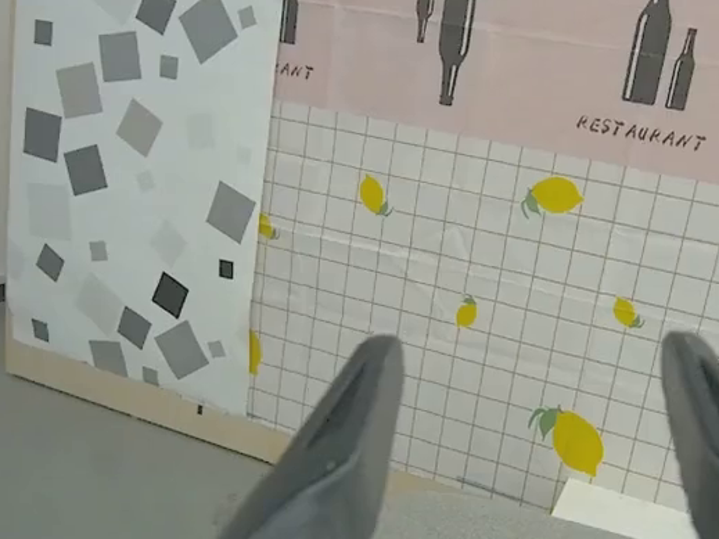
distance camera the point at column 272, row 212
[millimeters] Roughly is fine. Somewhere near 1179 mm.
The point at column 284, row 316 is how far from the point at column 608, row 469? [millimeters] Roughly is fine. 590 mm or so.
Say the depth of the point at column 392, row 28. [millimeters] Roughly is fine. It's 1030 mm away.
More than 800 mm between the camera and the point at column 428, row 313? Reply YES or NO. YES
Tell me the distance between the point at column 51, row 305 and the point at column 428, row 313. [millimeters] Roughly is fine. My estimate is 784 mm.
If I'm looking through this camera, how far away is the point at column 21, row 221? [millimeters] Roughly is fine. Roughly 1438 mm from the viewpoint.
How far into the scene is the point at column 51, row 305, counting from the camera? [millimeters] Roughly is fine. Roughly 1451 mm.
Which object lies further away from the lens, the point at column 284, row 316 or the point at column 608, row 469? That would be the point at column 284, row 316.
